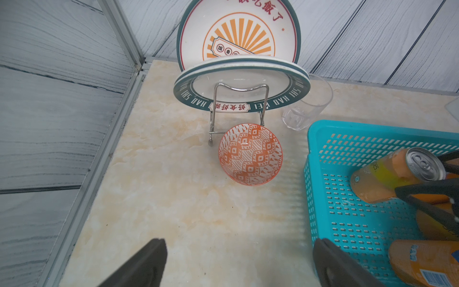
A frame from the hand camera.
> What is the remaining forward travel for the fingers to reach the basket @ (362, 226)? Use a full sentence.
The approach-axis offset between the TCP and the basket is 0.146 metres.
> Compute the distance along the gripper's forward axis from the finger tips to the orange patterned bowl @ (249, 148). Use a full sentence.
The forward distance from the fingertips along the gripper's axis to the orange patterned bowl is 0.237 metres.
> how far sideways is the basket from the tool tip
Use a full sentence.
The lateral shift required before the jaws line up with the basket is 0.237 metres to the right.
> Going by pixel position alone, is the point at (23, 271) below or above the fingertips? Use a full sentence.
In the picture, the point at (23, 271) is below the fingertips.
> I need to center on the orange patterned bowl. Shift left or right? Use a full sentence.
Measured against the claw, the orange patterned bowl lies right.
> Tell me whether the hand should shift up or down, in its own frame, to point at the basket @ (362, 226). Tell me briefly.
It's down.
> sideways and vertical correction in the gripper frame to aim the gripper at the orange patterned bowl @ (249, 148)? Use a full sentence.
It's 0.030 metres to the right and 0.058 metres down in the gripper's frame.
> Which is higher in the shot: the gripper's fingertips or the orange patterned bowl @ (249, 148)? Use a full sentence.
In the shot, the orange patterned bowl @ (249, 148) appears higher than the gripper's fingertips.
